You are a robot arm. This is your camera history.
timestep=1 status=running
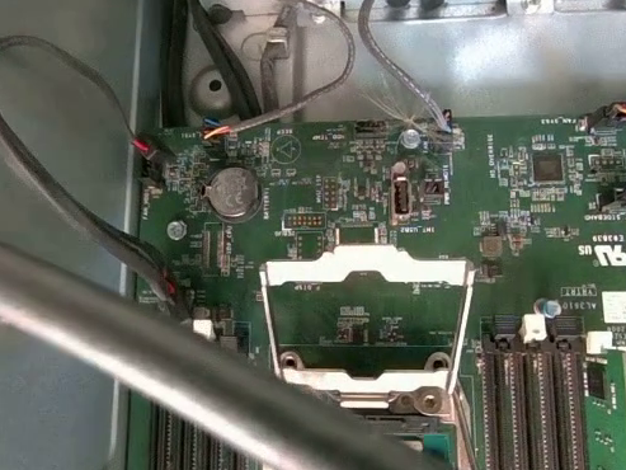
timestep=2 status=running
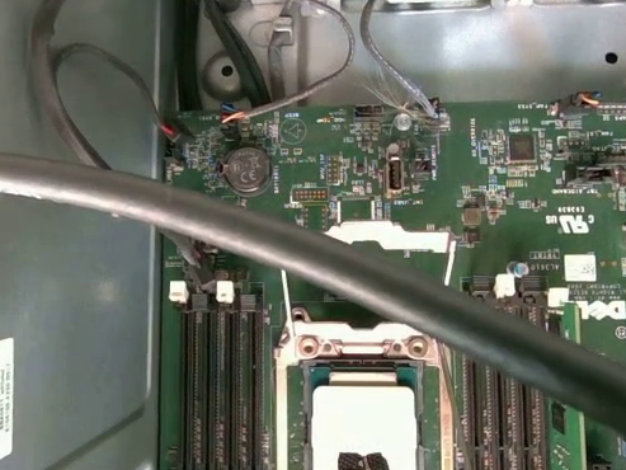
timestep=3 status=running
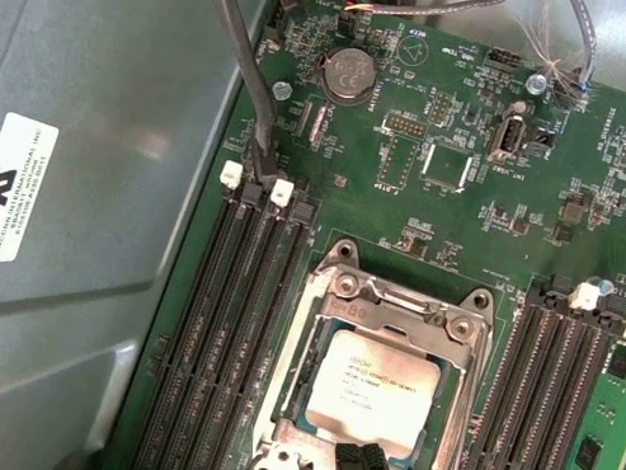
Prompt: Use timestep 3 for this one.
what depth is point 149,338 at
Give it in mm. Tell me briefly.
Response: Point 149,338 appears at a camera distance of 202 mm.

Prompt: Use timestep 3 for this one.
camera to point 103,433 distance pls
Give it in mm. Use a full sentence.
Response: Seen from the camera, point 103,433 lies at a depth of 201 mm.

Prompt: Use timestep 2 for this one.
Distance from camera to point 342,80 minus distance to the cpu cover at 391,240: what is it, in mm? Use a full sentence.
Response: Along the optical axis, point 342,80 lies beyond the cpu cover at 391,240 by 73 mm.

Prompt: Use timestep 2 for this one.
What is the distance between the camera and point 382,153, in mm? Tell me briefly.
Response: The depth of point 382,153 is 227 mm.

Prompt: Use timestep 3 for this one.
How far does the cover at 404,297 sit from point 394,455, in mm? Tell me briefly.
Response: From point 394,455 to the cover at 404,297 it is 59 mm.

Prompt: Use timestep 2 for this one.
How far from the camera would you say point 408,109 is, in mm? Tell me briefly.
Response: The distance between the lens and point 408,109 is 207 mm.

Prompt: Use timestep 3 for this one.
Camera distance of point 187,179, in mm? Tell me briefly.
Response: Point 187,179 lies at roughly 191 mm from the camera.

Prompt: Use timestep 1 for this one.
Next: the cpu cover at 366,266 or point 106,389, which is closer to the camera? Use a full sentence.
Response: Looking at the cpu cover at 366,266 and point 106,389, the camera sits closer to the cpu cover at 366,266.

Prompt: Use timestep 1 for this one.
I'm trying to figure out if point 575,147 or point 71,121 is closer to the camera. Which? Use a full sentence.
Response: Of point 575,147 and point 71,121, the one in front from the camera's view is point 71,121.

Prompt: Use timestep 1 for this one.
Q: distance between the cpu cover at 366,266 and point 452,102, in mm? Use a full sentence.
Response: distance from the cpu cover at 366,266 to point 452,102 is roughly 111 mm

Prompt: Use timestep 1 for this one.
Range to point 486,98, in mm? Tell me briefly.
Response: Measured from the camera, point 486,98 is 218 mm away.

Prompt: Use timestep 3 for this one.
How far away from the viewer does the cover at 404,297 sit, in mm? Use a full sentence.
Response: Measured from the camera, the cover at 404,297 is 192 mm away.

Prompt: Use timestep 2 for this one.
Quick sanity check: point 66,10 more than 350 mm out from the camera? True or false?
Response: False.

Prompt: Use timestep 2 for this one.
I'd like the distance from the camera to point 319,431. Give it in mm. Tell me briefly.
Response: The picture puts point 319,431 at a depth of 209 mm.

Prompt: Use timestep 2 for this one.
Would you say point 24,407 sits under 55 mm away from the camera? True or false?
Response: False.

